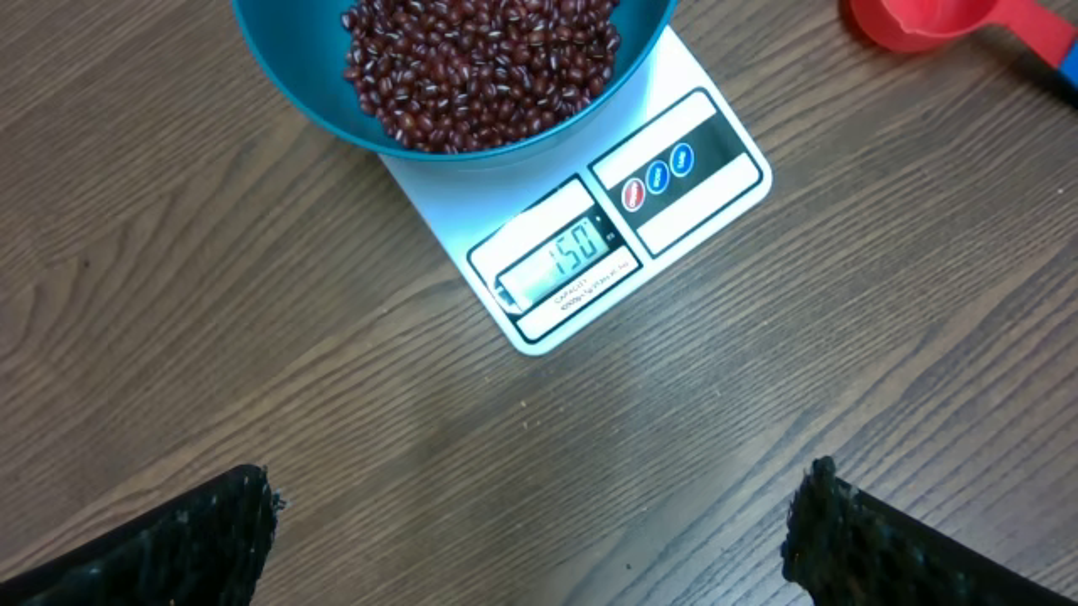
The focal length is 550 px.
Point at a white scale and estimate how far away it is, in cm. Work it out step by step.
Pixel: (563, 226)
Edge pixels: (455, 261), (712, 82)
Span in the image = sqrt((712 - 455)^2 + (261 - 82)^2) = 313 px
Actual span: about 15.2 cm
Depth = focal length * actual span / span in the image = 550 * 15.2 / 313 = 26.7 cm
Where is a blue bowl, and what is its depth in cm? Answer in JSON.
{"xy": [297, 36], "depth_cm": 22.4}
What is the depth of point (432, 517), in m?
0.281
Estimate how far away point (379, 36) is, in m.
0.245
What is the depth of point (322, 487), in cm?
28.6
